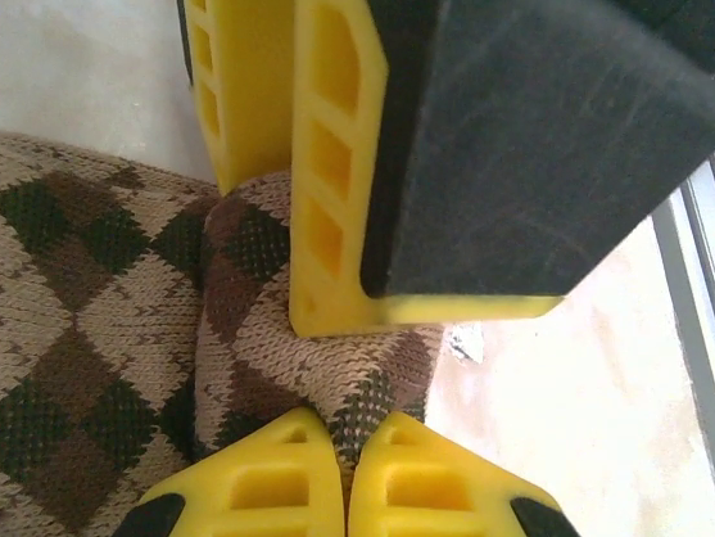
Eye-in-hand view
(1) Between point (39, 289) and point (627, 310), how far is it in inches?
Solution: Just about 7 inches.
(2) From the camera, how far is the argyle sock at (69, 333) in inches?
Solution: That's 4 inches.
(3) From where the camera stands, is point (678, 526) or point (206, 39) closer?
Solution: Point (206, 39), by the look of it.
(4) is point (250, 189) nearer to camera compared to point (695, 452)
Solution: yep
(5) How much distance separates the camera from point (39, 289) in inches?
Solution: Roughly 4 inches.
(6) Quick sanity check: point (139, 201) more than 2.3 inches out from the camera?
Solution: yep
